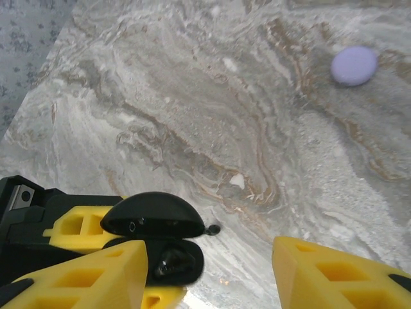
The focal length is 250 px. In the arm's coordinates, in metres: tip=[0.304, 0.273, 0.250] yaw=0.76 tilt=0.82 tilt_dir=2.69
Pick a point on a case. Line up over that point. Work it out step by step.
Case: at (183, 254)
Where the gripper would land: (278, 239)
Offset right in the image ≈ -0.019 m
Offset up in the image ≈ -0.003 m
Image right, in the arm's axes = (cos(yaw), sin(yaw)) = (cos(0.76), sin(0.76)) = (0.725, 0.689)
Image up, in the arm's axes = (-sin(yaw), cos(yaw)) = (-0.689, 0.725)
Move = offset right * image right + offset up * image up = -0.019 * (0.725, 0.689) + (-0.003) * (-0.689, 0.725) = (-0.012, -0.015) m
New position = tip + move = (0.304, 0.273) + (-0.012, -0.015) = (0.292, 0.258) m
Length of the move = sqrt((-0.012)^2 + (-0.015)^2) = 0.019 m
Already lined up (within 0.02 m)? 0.019 < 0.02, so yes
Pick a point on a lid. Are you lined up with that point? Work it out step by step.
Lid: at (154, 215)
Where the gripper would land: (278, 239)
Offset right in the image ≈ -0.026 m
Offset up in the image ≈ 0.013 m
Image right, in the arm's axes = (cos(yaw), sin(yaw)) = (cos(0.76), sin(0.76)) = (0.725, 0.689)
Image up, in the arm's axes = (-sin(yaw), cos(yaw)) = (-0.689, 0.725)
Move = offset right * image right + offset up * image up = -0.026 * (0.725, 0.689) + 0.013 * (-0.689, 0.725) = (-0.028, -0.008) m
New position = tip + move = (0.304, 0.273) + (-0.028, -0.008) = (0.276, 0.265) m
Length of the move = sqrt((-0.028)^2 + (-0.008)^2) = 0.029 m
Lined up (within 0.02 m)? 0.029 >= 0.02, so no
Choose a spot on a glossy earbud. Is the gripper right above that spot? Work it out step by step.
Glossy earbud: at (168, 260)
Where the gripper would land: (278, 239)
Offset right in the image ≈ -0.025 m
Offset up in the image ≈ -0.006 m
Image right, in the arm's axes = (cos(yaw), sin(yaw)) = (cos(0.76), sin(0.76)) = (0.725, 0.689)
Image up, in the arm's axes = (-sin(yaw), cos(yaw)) = (-0.689, 0.725)
Move = offset right * image right + offset up * image up = -0.025 * (0.725, 0.689) + (-0.006) * (-0.689, 0.725) = (-0.014, -0.022) m
New position = tip + move = (0.304, 0.273) + (-0.014, -0.022) = (0.290, 0.251) m
Length of the move = sqrt((-0.014)^2 + (-0.022)^2) = 0.026 m
Lined up (within 0.02 m)? 0.026 >= 0.02, so no
